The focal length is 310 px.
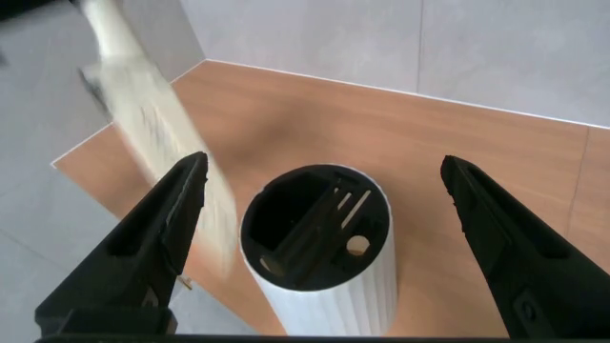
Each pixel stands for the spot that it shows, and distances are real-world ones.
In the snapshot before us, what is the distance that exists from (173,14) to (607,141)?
1.155 m

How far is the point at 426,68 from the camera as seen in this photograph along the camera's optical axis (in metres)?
0.674

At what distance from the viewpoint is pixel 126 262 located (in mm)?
71

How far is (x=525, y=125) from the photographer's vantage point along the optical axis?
1.966ft

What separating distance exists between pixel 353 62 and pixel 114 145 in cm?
70.9

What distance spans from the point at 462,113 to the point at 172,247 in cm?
70.5

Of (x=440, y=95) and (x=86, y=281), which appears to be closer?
(x=86, y=281)

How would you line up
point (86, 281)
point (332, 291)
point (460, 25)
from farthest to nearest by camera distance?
point (460, 25), point (332, 291), point (86, 281)

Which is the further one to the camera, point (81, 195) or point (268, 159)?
point (81, 195)

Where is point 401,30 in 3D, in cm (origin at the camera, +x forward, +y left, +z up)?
(65.2, -20.7, 29.2)

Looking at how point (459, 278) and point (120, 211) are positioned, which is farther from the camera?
point (120, 211)

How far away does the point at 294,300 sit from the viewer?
0.255m

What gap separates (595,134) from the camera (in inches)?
21.83

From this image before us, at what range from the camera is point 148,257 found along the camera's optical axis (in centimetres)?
7.5

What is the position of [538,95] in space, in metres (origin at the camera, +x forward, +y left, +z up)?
(0.580, -0.441, 0.139)

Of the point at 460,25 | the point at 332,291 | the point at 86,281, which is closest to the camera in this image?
the point at 86,281

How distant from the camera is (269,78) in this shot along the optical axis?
96.3cm

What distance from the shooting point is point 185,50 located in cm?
107.3

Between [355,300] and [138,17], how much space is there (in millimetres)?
1032

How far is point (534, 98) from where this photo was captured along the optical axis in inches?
23.13

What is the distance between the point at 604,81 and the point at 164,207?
0.701 meters

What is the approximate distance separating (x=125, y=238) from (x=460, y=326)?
43.3cm

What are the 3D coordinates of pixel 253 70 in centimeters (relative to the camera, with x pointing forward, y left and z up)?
(102.4, 16.4, 32.8)
